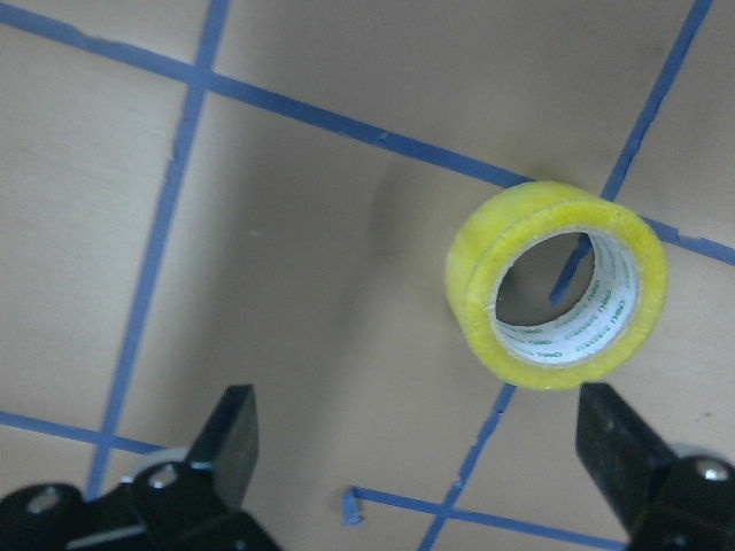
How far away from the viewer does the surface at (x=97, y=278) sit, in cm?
30.9
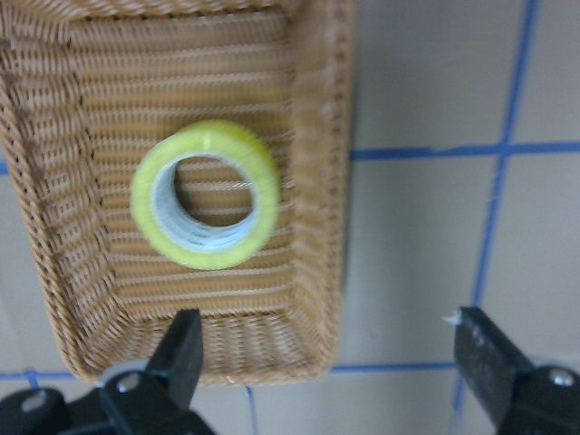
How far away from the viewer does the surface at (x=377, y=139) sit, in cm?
36.4
